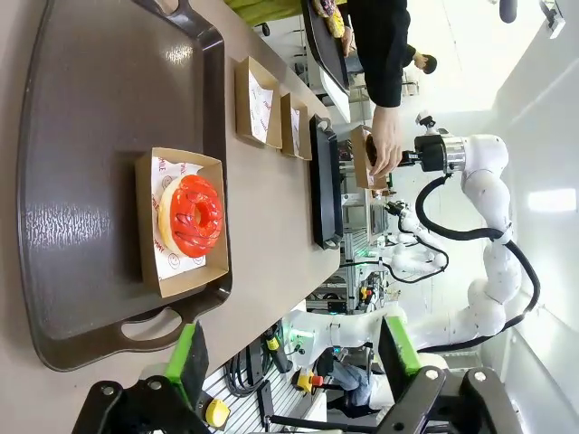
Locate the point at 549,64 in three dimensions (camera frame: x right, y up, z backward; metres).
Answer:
(2.340, 1.409, -2.009)

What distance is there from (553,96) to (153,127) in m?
3.231

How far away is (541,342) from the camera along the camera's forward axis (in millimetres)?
2419

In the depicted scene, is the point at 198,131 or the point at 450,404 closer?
the point at 450,404

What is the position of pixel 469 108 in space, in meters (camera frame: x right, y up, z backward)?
(2.433, 1.526, -3.761)

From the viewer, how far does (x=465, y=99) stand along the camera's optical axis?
3754 mm

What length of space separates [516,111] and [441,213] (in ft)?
6.139

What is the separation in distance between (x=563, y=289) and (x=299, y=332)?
264.1 centimetres

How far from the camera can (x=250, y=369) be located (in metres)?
0.796

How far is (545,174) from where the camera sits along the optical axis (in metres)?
2.487

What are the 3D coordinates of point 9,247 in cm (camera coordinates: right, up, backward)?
(-19.7, -1.8, -17.0)

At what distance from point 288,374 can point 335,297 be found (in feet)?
5.182

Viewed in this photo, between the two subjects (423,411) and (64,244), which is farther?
(64,244)

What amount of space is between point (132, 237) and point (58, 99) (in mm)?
154

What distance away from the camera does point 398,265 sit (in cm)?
257.4

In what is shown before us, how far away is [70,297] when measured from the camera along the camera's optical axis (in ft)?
0.751

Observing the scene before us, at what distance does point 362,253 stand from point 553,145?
6.905ft

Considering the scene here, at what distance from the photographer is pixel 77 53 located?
0.229 meters

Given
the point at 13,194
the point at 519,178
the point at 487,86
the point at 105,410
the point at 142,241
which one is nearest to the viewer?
the point at 105,410

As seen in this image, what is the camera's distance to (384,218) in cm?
293.4

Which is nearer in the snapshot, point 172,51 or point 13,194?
point 13,194

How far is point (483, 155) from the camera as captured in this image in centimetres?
66.5

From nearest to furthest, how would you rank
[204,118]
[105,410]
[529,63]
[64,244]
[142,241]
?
[105,410] < [64,244] < [142,241] < [204,118] < [529,63]
